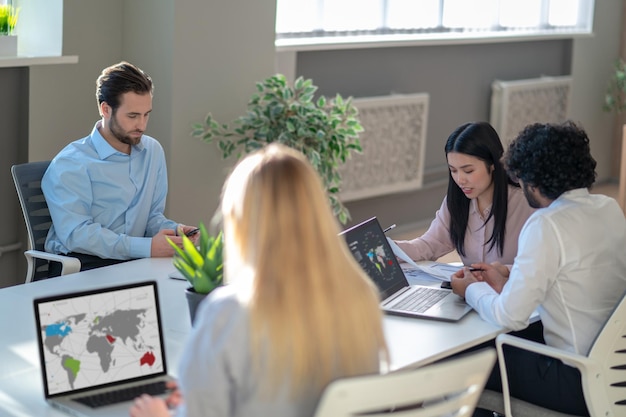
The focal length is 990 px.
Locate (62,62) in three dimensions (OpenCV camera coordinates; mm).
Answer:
(-1060, -618, 4191)

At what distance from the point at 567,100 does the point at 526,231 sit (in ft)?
17.6

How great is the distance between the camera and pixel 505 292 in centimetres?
264

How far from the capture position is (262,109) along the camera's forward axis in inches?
188

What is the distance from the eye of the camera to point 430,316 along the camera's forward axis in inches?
106

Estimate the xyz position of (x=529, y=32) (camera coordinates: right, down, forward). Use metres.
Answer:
(1.61, -1.31, 7.36)

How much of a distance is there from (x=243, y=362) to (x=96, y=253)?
70.5 inches

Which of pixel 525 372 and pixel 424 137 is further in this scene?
pixel 424 137

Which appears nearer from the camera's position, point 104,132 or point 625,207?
point 104,132

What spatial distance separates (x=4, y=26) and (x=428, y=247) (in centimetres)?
206

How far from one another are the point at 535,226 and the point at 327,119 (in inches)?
87.9

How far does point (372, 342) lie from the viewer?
172 centimetres

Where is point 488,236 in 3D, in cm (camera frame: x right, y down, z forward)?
(59, 9, 332)

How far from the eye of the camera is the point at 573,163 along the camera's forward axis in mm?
2676

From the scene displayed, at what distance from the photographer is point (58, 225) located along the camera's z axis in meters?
3.33

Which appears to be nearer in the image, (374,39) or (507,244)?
(507,244)

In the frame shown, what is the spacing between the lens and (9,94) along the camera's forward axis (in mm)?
4191

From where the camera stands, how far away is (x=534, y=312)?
294 centimetres

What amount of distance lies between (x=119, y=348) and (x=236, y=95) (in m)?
2.85

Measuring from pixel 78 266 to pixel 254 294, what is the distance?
68.4 inches

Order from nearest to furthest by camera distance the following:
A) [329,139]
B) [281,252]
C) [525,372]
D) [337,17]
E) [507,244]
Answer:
[281,252]
[525,372]
[507,244]
[329,139]
[337,17]

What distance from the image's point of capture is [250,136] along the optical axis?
4879mm

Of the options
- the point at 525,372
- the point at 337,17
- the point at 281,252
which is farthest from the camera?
the point at 337,17
